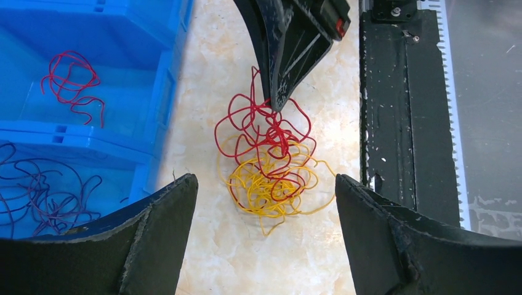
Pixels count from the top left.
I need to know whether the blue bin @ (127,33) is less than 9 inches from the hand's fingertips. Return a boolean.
false

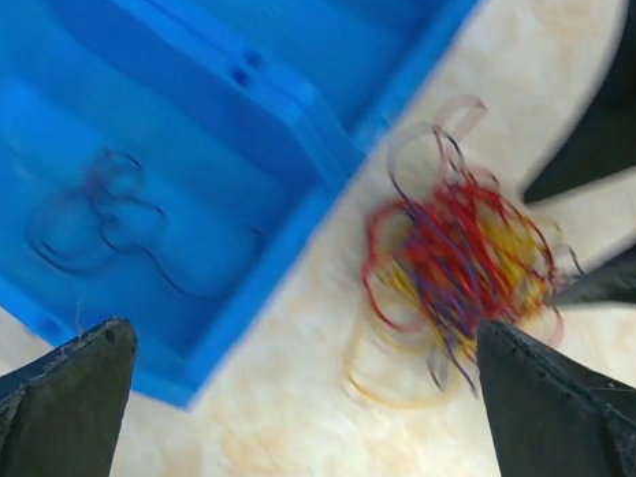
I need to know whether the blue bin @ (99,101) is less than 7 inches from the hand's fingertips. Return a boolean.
false

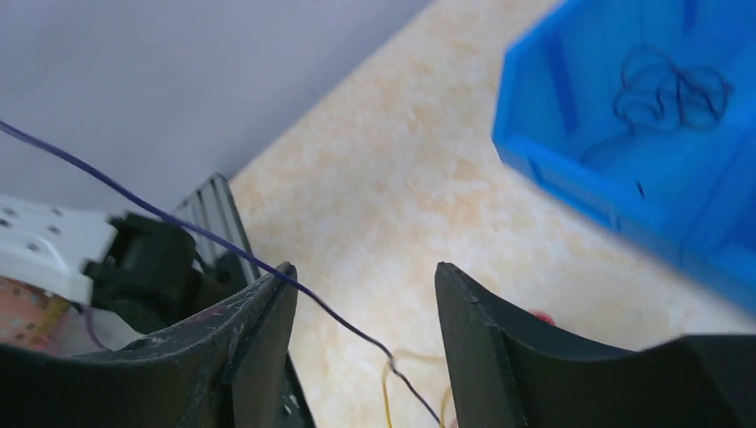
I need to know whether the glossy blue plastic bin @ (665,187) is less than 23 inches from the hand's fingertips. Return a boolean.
true

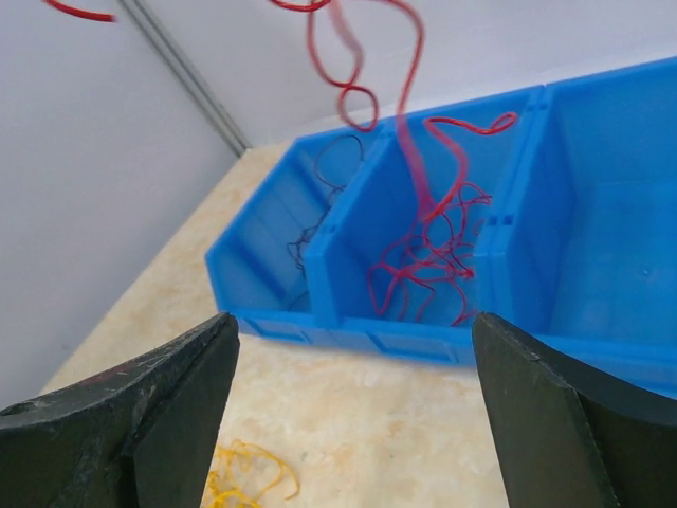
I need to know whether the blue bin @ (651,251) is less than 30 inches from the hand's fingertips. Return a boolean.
true

